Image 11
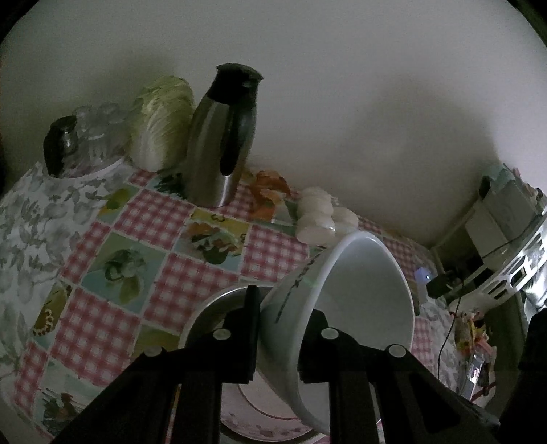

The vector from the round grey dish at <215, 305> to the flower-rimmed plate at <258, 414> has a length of 15.3 cm.
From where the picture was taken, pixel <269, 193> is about 47.0 cm away.
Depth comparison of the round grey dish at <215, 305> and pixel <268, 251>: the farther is pixel <268, 251>.
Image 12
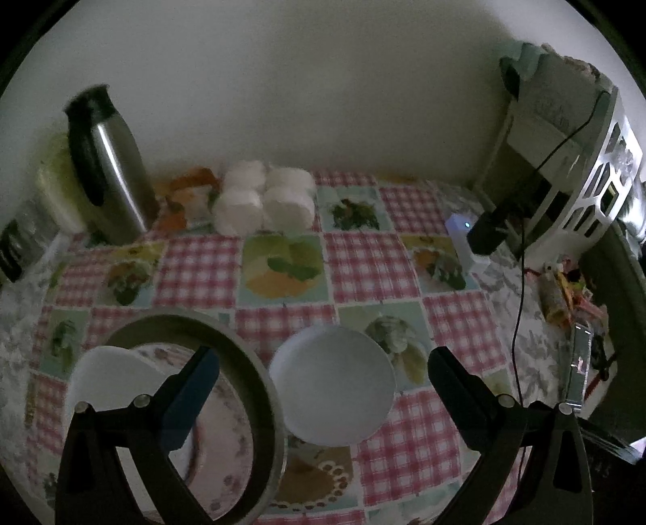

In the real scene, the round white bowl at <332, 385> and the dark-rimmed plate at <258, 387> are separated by 7.5 cm, point to point.
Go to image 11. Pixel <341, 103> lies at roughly 46.1 cm from the camera.
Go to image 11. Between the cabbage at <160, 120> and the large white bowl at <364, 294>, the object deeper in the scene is the cabbage.
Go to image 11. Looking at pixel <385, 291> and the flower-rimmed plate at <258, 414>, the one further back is the flower-rimmed plate at <258, 414>.
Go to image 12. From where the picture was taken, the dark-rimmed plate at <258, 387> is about 19.2 cm away.
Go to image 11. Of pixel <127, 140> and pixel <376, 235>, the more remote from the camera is pixel <376, 235>.
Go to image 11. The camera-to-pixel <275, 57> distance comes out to 40.2 cm.
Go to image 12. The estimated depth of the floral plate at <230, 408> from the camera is 18.8 cm.
